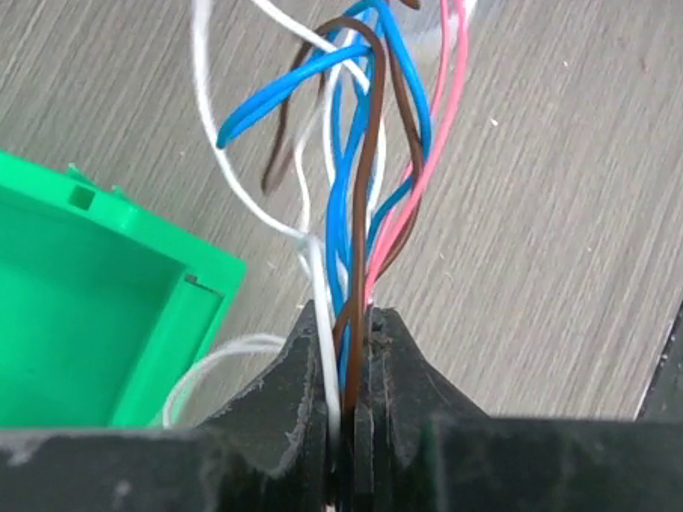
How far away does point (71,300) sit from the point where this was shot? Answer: approx. 27.8 centimeters
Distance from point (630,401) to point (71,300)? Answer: approx. 26.5 centimeters
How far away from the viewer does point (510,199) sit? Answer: approx. 31.1 centimeters
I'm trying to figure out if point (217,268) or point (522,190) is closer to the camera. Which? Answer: point (217,268)
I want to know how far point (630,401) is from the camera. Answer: approx. 31.8 centimeters
